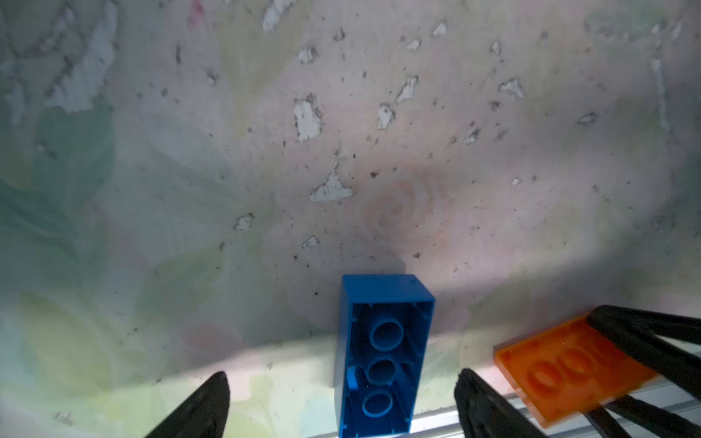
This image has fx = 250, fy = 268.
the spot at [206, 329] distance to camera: 4 inches
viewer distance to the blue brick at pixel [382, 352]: 4 inches
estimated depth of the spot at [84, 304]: 4 inches
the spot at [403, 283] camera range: 4 inches
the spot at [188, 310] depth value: 4 inches
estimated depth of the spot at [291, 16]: 3 inches
